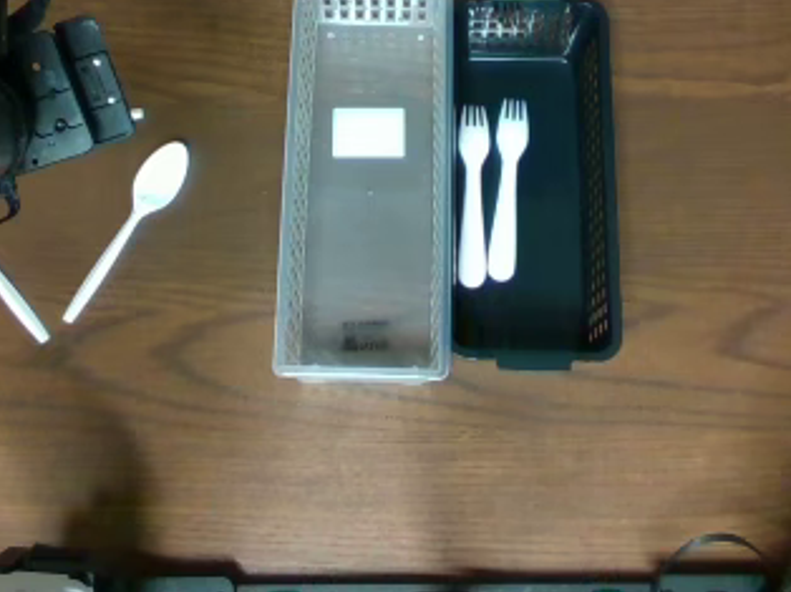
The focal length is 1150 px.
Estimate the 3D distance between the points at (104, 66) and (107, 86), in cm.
1.1
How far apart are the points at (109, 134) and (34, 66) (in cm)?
5.4
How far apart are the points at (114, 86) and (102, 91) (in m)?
0.007
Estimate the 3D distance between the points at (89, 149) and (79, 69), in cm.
4.5
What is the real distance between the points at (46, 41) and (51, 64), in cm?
1.1
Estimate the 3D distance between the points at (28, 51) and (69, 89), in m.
0.027
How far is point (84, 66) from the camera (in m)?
0.598
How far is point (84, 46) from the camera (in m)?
0.602
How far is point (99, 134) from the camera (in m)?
0.605
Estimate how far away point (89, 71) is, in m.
0.598
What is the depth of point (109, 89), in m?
0.601
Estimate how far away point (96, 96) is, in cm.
60.1
